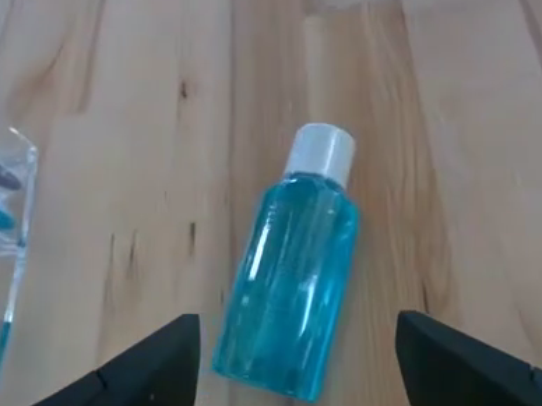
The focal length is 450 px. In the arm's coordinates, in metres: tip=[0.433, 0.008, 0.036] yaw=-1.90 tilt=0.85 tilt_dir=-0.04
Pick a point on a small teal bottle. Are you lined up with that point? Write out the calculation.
Small teal bottle: pixel (288, 292)
Where the gripper would land if lowered straight down: (329, 353)
Error right in the picture ≈ -0.011 m
Error up in the picture ≈ 0.019 m
Picture right, in the arm's axes = (cos(yaw), sin(yaw)) = (cos(-1.90), sin(-1.90)) = (-0.323, -0.946)
Picture up, in the arm's axes = (-sin(yaw), cos(yaw)) = (0.946, -0.323)
Move = error right * picture right + error up * picture up = -0.011 * (-0.323, -0.946) + 0.019 * (0.946, -0.323) = (0.022, 0.004) m
Goal = tip + move = (0.433, 0.008) + (0.022, 0.004) = (0.455, 0.012) m
Distance to move = sqrt(0.022^2 + 0.004^2) = 0.022 m
Lined up (within 0.02 m)? 0.022 >= 0.02, so no
